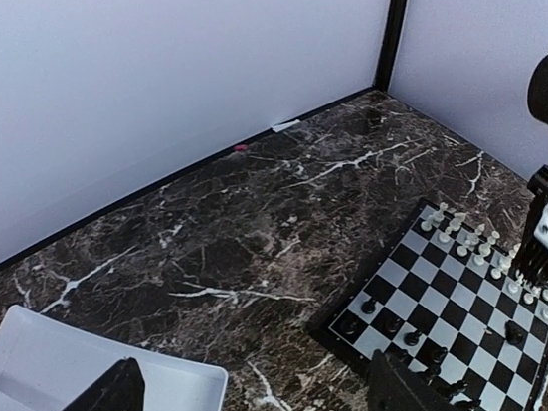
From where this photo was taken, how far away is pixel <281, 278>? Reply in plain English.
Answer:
Close to 40.6 cm.
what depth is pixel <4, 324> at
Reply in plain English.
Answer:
I'd say 28.5 cm.
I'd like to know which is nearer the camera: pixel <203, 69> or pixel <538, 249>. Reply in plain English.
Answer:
It's pixel <538, 249>.
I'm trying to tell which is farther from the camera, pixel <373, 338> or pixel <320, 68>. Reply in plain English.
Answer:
Pixel <320, 68>, by depth.
